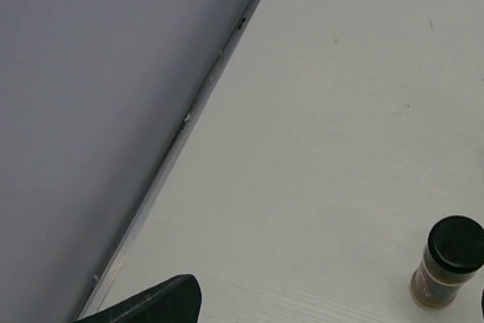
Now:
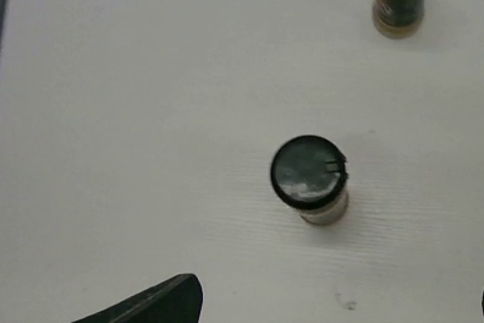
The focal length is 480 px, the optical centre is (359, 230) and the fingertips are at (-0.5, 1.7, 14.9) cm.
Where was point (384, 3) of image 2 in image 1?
out of view
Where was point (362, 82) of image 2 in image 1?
[479, 201]
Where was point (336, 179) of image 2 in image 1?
[481, 255]
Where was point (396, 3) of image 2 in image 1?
out of view
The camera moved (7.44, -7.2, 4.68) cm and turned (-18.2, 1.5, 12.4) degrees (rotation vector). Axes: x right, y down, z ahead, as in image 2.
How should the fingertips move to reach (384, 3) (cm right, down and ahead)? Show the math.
Same point in image 1: out of view, so can't triangulate
Depth ≈ 33.0 cm
Right of the camera ≈ 1.8 cm
Down from the camera ≈ -15.8 cm
From the fingertips = (right, down, depth) - fingertips = (1.8, -15.8, 33.0) - (-0.5, 1.7, 14.9) = (2.3, -17.5, 18.1) cm
Between the fingers? no
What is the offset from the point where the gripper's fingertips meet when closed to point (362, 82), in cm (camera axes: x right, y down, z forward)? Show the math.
Same point in image 1: (479, 201)
Lens distortion: small
With the camera's turn undone = (479, 201) rotated by (18.2, -1.5, -12.4) degrees = (448, 15)
Disparity in x = 448 - 362 = 86 px
Pixels from centre = 448 - 359 = 89 px
Depth = (focal length × move right - pixels from centre × move ahead) / disparity = (480 × 7.44 - 89 × 4.68) / 86 = (3571.2 - 416.52) / 86 = 3154.68 / 86 = 36.7 cm
Right of the camera = (x - centre x) × depth / focal length = (362 - 359) × 36.7 / 480 = 0.2 cm
Down from the camera = (y - centre y) × depth / focal length = (82 - 230) × 36.7 / 480 = -11.3 cm
From the fingertips = (right, down, depth) - fingertips = (0.2, -11.3, 36.7) - (-0.5, 1.7, 14.9) = (0.7, -13.0, 21.8) cm
Between the fingers? no
